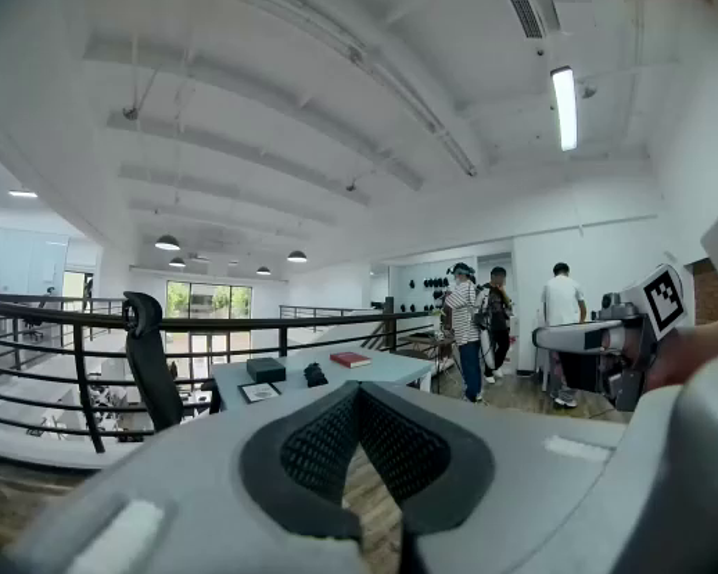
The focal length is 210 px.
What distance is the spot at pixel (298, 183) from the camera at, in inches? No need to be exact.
I'd estimate 165in.

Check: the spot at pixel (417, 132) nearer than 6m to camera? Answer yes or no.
Yes

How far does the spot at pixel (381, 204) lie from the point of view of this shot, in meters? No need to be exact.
About 5.02m.

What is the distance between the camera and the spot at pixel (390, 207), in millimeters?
I'd say 4830mm.

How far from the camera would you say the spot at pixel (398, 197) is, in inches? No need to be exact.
Close to 184in.

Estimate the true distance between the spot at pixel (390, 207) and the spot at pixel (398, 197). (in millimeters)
The distance is about 307mm.

